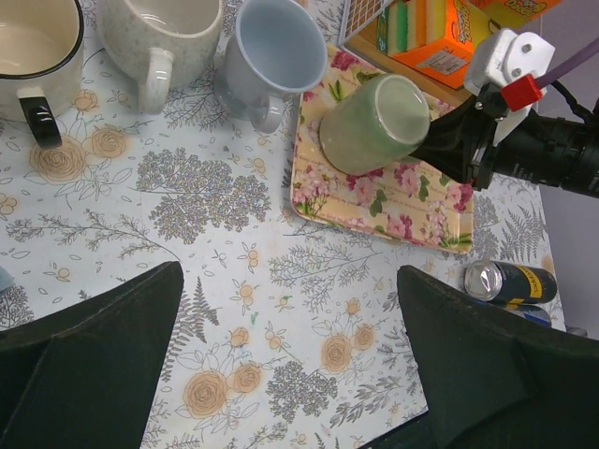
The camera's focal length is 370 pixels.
With the camera turned upside down around its lens axis, which side of the cream mug at column 40, row 32 would the green mug at column 381, row 122 be on, right or left?
A) right
B) left
=> B
Suppose a gust pushed the green mug at column 381, row 122 rightward in the camera's view. Would that bring it nearer to the cream mug at column 40, row 32 side to side?
A) no
B) yes
=> A
